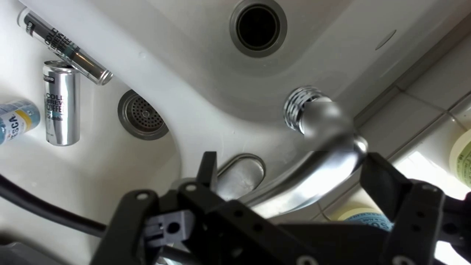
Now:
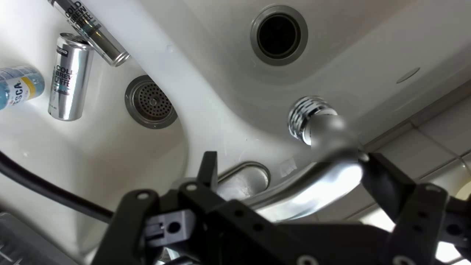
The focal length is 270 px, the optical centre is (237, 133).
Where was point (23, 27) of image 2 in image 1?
[9, 62]
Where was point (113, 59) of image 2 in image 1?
[98, 77]
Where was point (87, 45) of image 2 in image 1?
[71, 69]
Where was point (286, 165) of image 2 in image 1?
[279, 151]
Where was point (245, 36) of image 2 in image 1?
[224, 33]
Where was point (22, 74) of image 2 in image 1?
[16, 107]
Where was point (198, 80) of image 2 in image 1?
[177, 81]
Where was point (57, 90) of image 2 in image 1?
[51, 117]
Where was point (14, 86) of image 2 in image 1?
[9, 120]
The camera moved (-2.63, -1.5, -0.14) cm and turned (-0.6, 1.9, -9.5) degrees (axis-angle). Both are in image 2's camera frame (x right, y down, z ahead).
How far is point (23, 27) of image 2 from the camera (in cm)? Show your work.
In image 1: (9, 62)
Lens distortion: small
With the camera's turn undone = (9, 62) rotated by (0.6, -1.9, 9.5) degrees = (8, 18)
Disparity in x = 8 - 23 = -15 px
Pixels from centre = 8 - 237 = -229 px
Depth = (focal length · move right - pixels from centre · move ahead) / disparity = (270 · (-2.63) - (-229) · (-0.14)) / (-15) = (-710.1 - 32.06) / (-15) = -742.16 / (-15) = 49.5 cm
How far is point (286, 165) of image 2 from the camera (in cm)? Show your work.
In image 1: (279, 151)
Lens distortion: small
With the camera's turn undone = (279, 151) rotated by (0.6, -1.9, 9.5) degrees = (267, 154)
Disparity in x = 267 - 286 = -19 px
Pixels from centre = 267 - 237 = 30 px
Depth = (focal length · move right - pixels from centre · move ahead) / disparity = (270 · (-2.63) - 30 · (-0.14)) / (-19) = (-710.1 - (-4.2)) / (-19) = -705.9 / (-19) = 37.2 cm
